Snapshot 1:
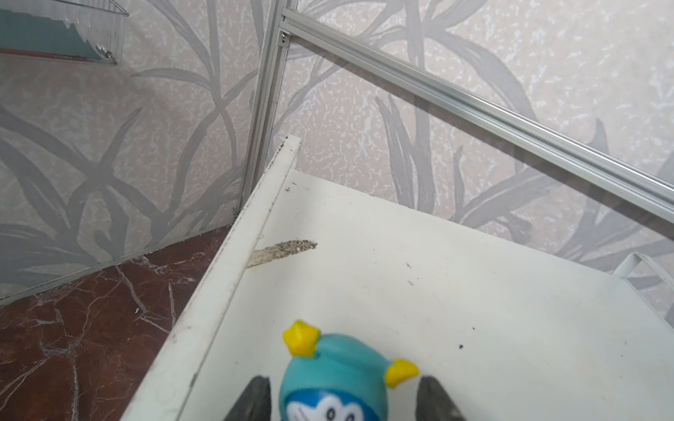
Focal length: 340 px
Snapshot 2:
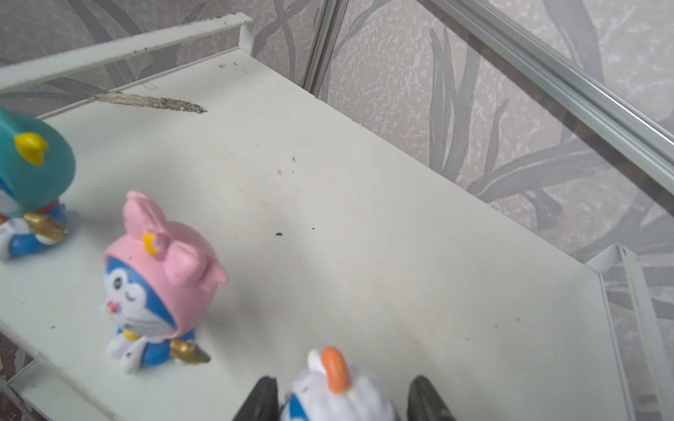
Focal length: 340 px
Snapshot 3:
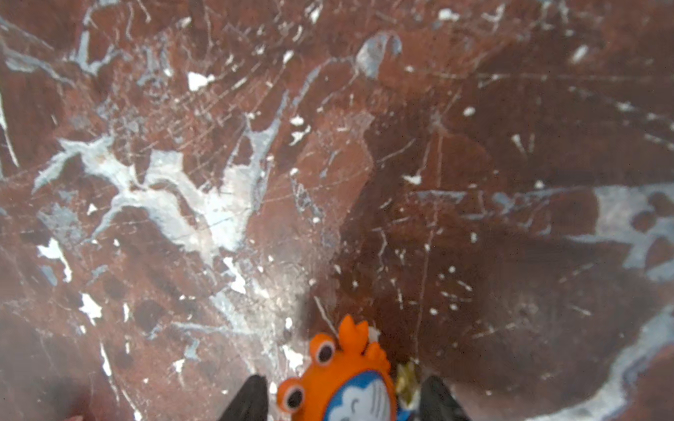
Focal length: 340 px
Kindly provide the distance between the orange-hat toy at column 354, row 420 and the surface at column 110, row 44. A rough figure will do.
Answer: The actual distance between the orange-hat toy at column 354, row 420 and the surface at column 110, row 44 is close to 122 mm.
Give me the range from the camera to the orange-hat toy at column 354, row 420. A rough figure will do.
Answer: The orange-hat toy at column 354, row 420 appears at a camera distance of 86 mm.
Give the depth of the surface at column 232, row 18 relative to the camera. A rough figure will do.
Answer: In camera coordinates, the surface at column 232, row 18 has a depth of 91 mm.
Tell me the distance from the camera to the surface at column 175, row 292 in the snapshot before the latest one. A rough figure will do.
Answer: The z-distance from the camera to the surface at column 175, row 292 in the snapshot before the latest one is 82 mm.
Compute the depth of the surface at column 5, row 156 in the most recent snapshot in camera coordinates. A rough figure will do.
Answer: Measured from the camera, the surface at column 5, row 156 in the most recent snapshot is 123 mm away.
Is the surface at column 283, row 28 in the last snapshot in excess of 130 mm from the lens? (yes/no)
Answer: No.
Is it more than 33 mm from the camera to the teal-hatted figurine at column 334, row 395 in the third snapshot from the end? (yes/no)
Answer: Yes.
